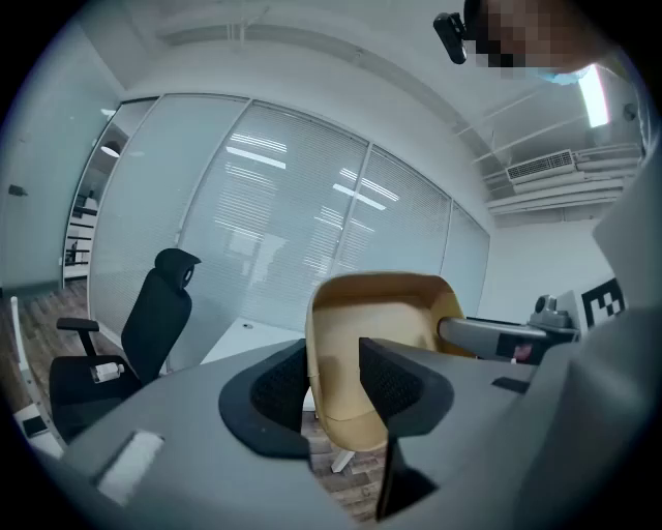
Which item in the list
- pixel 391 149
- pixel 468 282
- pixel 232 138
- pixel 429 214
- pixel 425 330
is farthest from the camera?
pixel 468 282

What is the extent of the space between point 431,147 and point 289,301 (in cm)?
213.0

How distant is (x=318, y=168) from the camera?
1.033 metres

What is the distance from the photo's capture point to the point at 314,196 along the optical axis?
3.407 ft

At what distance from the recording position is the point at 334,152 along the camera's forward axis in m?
1.059

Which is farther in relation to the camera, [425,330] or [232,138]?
[232,138]

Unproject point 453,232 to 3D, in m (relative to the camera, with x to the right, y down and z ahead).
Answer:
(1.319, -0.346, 1.430)

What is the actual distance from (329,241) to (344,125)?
101.4 cm

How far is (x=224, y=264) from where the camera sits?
904 millimetres

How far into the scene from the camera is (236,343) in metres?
0.649

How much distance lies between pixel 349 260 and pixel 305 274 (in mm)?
327

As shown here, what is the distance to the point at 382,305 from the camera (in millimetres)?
139

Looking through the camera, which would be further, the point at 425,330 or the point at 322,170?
the point at 322,170

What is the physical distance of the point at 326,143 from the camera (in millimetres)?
1037

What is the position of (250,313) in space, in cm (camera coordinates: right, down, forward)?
(-54.7, 33.1, 95.9)

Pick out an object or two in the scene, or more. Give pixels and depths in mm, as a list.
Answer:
- container (378, 310): 136 mm

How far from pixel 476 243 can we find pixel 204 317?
2.895 meters

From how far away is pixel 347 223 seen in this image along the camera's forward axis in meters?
1.100
